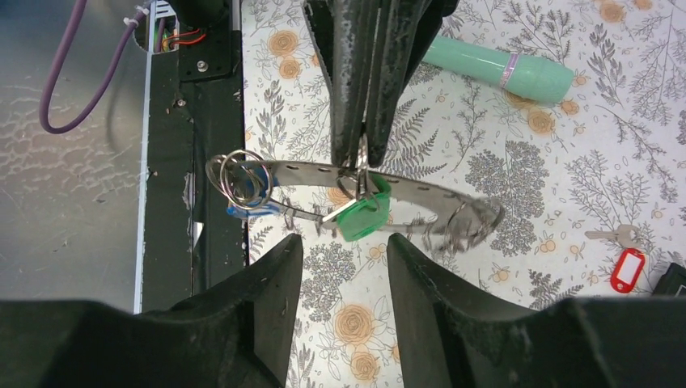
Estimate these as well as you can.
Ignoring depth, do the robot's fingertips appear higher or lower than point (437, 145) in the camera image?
The robot's fingertips are lower in the camera image.

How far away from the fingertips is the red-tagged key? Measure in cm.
It measures 36.1 cm.

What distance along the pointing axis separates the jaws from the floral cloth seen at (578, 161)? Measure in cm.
That'd be 19.8 cm.

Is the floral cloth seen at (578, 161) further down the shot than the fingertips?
No.

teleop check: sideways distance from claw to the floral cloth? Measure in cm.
Should be 25.9 cm right.

